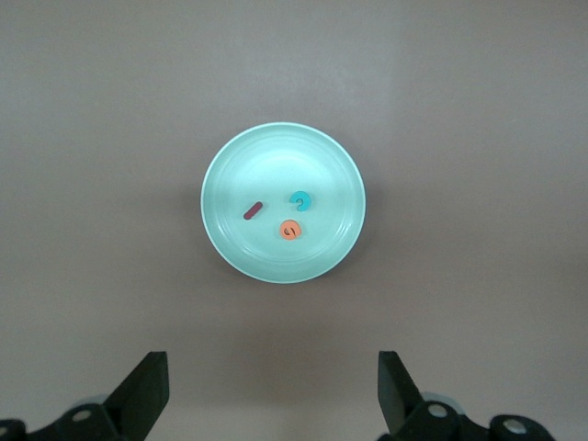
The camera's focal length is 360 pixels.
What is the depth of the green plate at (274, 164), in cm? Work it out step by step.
Real size ~ 19.7 cm
Edges: (201, 202), (365, 202)
Size in pixels = 365 - 201 = 164 px
Depth = focal length * real size / size in pixels = 360 * 19.7 / 164 = 43.2 cm
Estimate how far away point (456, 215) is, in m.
0.46
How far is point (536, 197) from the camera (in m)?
0.46
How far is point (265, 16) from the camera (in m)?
0.40
